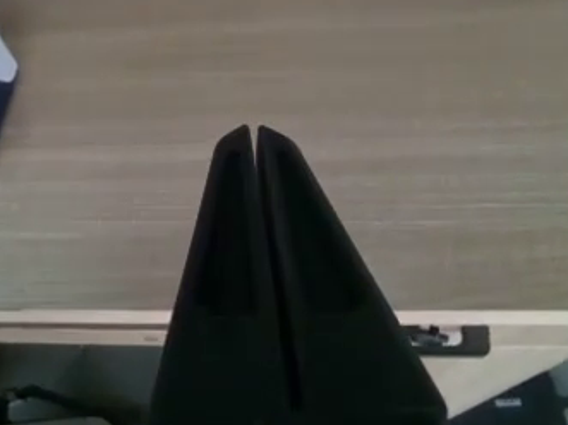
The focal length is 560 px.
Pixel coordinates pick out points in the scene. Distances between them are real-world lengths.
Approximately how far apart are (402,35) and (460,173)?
147mm

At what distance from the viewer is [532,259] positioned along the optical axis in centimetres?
41.6

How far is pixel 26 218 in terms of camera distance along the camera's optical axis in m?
0.41

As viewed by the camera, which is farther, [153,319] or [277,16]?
[277,16]

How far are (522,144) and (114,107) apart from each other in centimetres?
32.9

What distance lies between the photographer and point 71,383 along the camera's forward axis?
1.02 metres

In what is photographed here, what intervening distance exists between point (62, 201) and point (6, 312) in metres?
0.09

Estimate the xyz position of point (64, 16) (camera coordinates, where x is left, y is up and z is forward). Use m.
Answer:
(0.213, 0.191, 0.511)

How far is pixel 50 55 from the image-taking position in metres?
0.49

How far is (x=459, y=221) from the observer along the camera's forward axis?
42.6cm

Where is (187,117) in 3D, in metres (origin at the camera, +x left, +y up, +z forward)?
(0.080, 0.080, 0.460)

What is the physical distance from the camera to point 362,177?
0.44m

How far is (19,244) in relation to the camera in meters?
0.40

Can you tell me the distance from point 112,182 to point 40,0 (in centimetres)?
23.7

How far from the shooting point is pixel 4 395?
1.00 metres

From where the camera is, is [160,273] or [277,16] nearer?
[160,273]

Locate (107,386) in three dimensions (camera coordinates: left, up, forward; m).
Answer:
(0.326, -0.321, 1.021)

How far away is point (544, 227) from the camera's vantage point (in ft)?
1.40

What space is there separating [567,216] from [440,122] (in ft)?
0.37

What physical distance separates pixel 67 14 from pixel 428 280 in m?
0.40
